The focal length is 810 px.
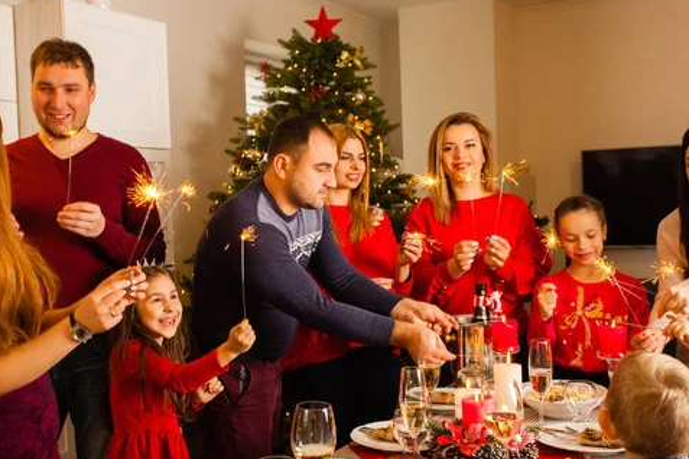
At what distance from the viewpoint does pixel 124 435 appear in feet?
7.48

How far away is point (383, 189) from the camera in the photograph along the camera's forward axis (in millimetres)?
4872

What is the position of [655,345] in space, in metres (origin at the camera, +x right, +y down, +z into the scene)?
(0.93, 0.35, 2.45)

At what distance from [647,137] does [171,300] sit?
211 inches

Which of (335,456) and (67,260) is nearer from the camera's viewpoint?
(335,456)

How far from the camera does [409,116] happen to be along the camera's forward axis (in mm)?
6887

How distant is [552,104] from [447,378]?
445 cm

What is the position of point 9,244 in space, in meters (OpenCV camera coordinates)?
(-0.70, 0.03, 1.67)

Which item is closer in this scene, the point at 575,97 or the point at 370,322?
the point at 370,322

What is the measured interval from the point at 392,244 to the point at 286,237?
3.21 ft

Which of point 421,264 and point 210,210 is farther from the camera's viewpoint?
point 210,210

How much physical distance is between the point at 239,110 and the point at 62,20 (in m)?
2.21

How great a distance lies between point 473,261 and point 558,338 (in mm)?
436

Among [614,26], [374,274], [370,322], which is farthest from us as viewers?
[614,26]

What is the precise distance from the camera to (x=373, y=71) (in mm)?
7471

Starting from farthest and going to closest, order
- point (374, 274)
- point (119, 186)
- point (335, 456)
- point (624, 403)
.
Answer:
point (374, 274), point (119, 186), point (335, 456), point (624, 403)

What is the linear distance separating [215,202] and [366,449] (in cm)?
290

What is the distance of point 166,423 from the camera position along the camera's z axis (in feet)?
7.52

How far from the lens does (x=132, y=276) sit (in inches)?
65.2

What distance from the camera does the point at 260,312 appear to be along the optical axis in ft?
8.14

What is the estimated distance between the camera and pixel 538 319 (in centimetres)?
296

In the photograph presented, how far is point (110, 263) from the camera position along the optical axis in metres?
2.74

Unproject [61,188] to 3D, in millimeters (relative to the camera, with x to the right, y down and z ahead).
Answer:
(-938, -136, 2650)
